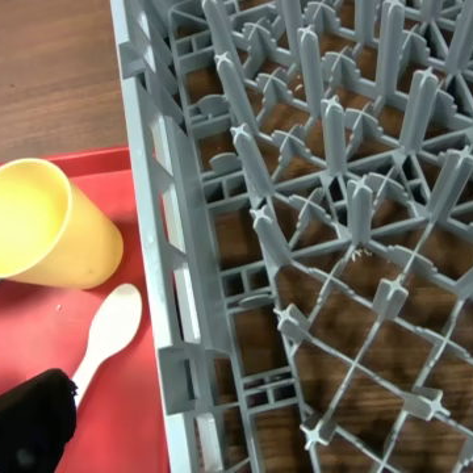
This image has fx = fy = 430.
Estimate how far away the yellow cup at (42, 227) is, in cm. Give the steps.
True size ≈ 7.3 cm
Endpoints: (35, 282), (52, 165)
Apparent size = √((52 - 35)² + (282 - 165)²) = 118 px
Depth = focal length · true size / apparent size = 430 · 7.3 / 118 = 26.6 cm
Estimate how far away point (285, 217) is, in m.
0.31
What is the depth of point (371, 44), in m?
0.34
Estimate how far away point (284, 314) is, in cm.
19.9
